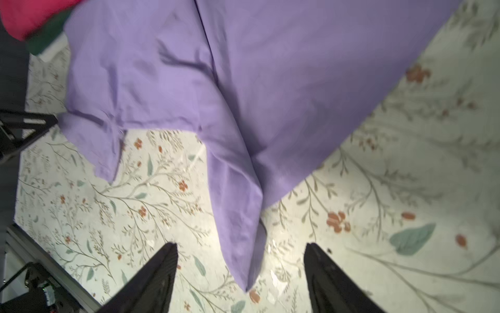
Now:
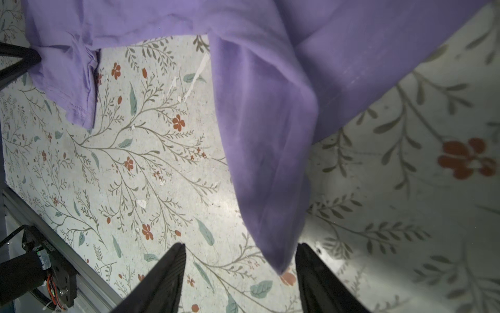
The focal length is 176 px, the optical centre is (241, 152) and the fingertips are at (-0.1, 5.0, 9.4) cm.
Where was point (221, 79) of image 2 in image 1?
[212, 169]
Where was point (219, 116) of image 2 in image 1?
[210, 191]
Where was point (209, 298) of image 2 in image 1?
out of view
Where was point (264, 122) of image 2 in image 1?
[236, 198]
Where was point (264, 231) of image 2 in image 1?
[235, 264]
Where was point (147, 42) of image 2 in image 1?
[163, 129]
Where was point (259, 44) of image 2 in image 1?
[232, 162]
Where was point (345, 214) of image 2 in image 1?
[286, 252]
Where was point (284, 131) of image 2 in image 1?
[246, 204]
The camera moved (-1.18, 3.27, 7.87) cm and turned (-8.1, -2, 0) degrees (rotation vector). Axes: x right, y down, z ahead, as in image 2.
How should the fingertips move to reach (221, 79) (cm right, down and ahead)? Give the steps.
Same point in image 1: (212, 169)
Lens distortion: small, but non-square pixels can throw off triangulation
Estimated depth ≈ 10.7 cm
Right of the camera ≈ -1.2 cm
Down from the camera ≈ -4.2 cm
From the fingertips = (right, down, depth) − fingertips = (-1.2, -4.2, 10.7) − (-0.1, 5.0, 9.4) = (-1.1, -9.2, 1.3) cm
Between the fingers? no
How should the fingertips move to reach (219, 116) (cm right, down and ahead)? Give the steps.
Same point in image 1: (210, 191)
Lens distortion: small, but non-square pixels can throw off triangulation
Estimated depth ≈ 11.0 cm
Right of the camera ≈ -1.4 cm
Down from the camera ≈ -2.1 cm
From the fingertips = (right, down, depth) − fingertips = (-1.4, -2.1, 11.0) − (-0.1, 5.0, 9.4) = (-1.3, -7.1, 1.6) cm
Between the fingers? no
